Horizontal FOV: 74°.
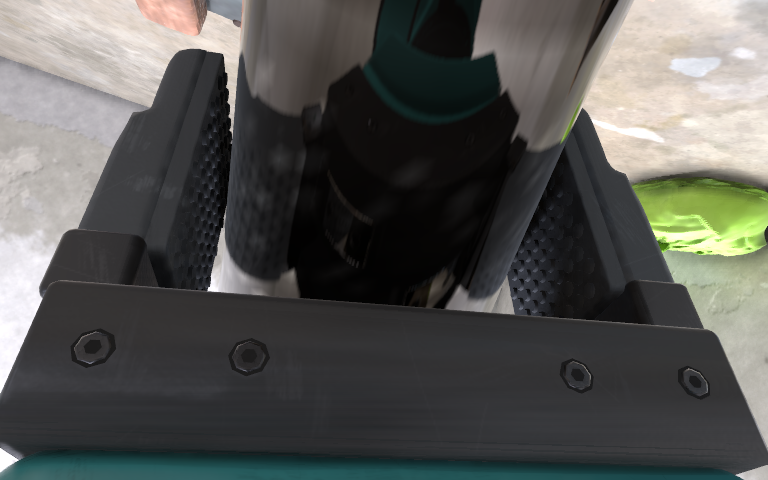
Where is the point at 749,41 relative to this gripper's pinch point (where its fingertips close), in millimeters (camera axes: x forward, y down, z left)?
(446, -199, -414)

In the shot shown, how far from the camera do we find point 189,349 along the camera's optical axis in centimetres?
6.1

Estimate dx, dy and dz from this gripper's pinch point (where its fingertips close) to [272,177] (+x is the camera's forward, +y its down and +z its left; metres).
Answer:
(-0.046, 0.015, 0.017)

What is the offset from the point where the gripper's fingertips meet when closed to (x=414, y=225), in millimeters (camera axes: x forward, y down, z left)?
(-50, 23, -6)

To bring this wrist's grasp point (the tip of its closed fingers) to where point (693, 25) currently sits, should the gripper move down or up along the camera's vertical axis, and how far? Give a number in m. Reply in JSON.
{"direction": "up", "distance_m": 0.217}

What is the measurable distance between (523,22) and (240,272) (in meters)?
0.08

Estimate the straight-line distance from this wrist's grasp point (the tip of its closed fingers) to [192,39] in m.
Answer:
1.07

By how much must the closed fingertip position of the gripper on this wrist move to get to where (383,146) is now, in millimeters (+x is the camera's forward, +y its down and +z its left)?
(-60, 13, -1)

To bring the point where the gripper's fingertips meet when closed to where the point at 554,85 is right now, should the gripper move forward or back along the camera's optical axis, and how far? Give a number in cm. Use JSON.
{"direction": "back", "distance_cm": 6.3}

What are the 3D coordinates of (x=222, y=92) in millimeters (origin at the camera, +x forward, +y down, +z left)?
(109, -32, 35)

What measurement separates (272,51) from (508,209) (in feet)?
0.14

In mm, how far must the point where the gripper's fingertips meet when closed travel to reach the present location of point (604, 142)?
931

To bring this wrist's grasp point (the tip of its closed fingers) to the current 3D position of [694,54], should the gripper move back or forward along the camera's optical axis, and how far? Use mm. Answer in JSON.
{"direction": "forward", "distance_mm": 496}

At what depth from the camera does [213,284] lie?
1766 millimetres

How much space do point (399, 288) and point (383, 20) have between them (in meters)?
0.05

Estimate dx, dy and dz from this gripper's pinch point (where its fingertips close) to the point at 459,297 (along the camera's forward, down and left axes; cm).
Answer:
(-3.0, 3.7, -1.6)

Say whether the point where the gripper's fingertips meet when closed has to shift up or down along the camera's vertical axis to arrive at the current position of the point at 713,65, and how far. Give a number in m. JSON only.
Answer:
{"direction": "up", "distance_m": 0.192}

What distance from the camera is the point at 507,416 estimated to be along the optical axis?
6.4 centimetres

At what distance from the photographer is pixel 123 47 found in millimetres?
1219

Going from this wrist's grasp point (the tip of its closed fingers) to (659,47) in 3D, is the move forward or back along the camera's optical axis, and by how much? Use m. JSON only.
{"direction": "forward", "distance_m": 0.503}
